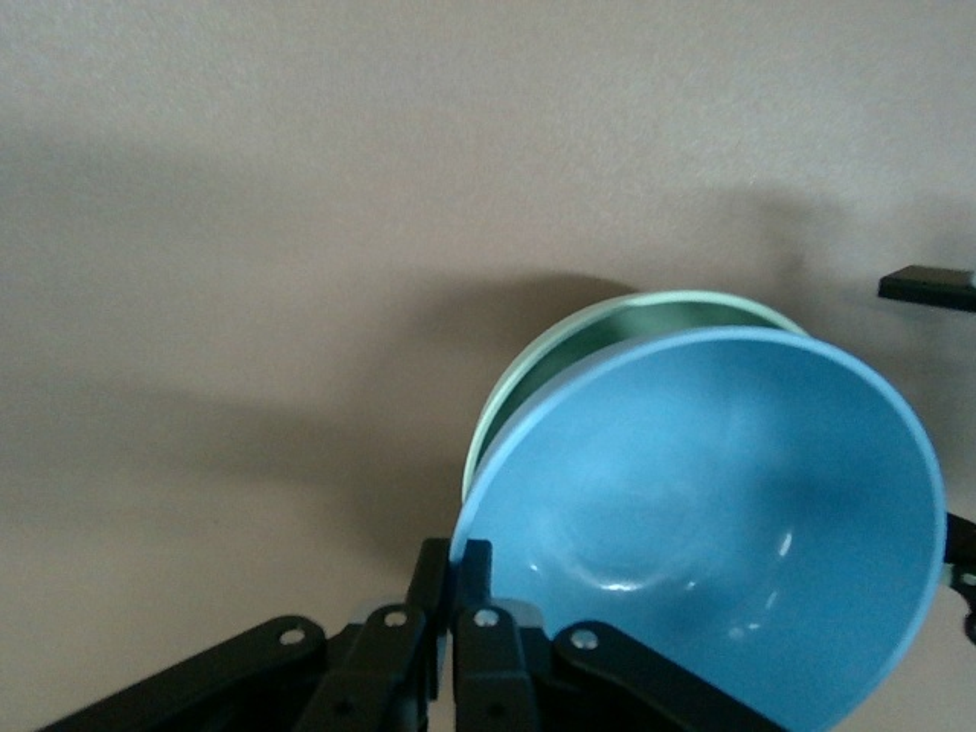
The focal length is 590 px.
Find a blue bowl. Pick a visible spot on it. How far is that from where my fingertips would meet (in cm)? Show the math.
Where the fingertips would meet: pixel (455, 596), depth ≈ 16.4 cm
Blue bowl: pixel (712, 491), depth ≈ 19.1 cm
Ahead = object depth - fingertip depth = 19.1 - 16.4 = 2.7 cm
Right of the fingertips ≈ 8.2 cm
Down from the fingertips ≈ -2.3 cm
Straight-line distance = √(ahead² + right² + down²) = √(2.7² + 8.2² + (-2.3)²) = 8.9 cm
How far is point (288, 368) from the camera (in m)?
0.22
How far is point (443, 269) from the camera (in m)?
0.21
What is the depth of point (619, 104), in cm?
20.4
